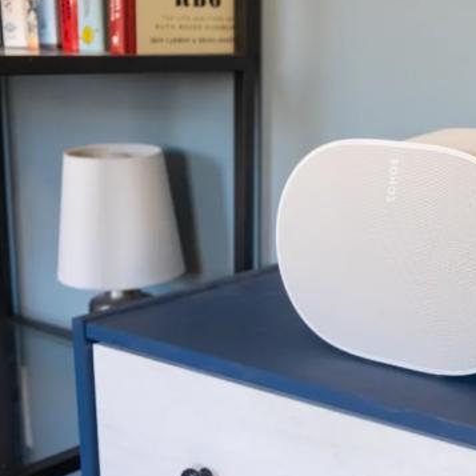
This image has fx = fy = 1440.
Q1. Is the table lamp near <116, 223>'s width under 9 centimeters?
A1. no

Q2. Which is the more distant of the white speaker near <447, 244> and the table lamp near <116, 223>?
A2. the table lamp

